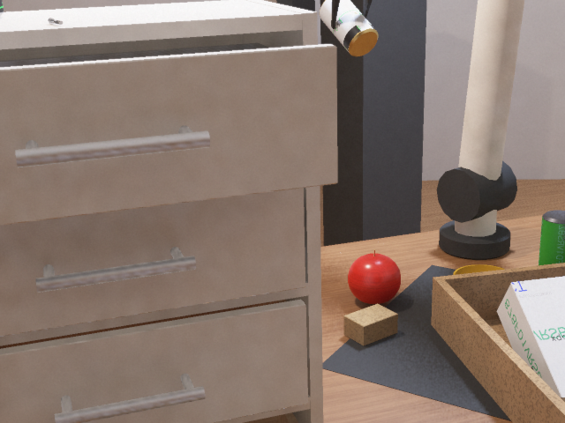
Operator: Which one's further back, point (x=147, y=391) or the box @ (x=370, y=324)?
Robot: Comparing the box @ (x=370, y=324) and point (x=147, y=391), the more distant object is the box @ (x=370, y=324).
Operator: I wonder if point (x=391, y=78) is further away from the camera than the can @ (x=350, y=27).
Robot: yep
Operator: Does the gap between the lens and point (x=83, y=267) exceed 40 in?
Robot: nope
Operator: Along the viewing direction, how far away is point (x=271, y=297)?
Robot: The camera is separated from point (x=271, y=297) by 28.3 in.
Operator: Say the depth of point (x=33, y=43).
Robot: The distance from the camera to point (x=33, y=43) is 23.4 in.
